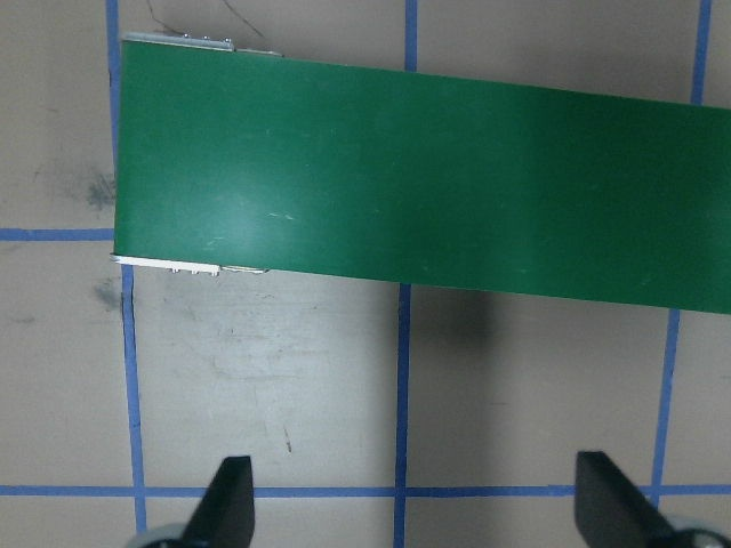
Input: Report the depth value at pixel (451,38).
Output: 0.435 meters
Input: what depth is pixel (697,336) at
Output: 0.477 meters
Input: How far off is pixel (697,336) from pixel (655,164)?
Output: 0.183 meters
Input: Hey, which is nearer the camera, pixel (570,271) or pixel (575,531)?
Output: Pixel (570,271)
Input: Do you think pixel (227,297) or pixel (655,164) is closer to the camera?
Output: Pixel (655,164)
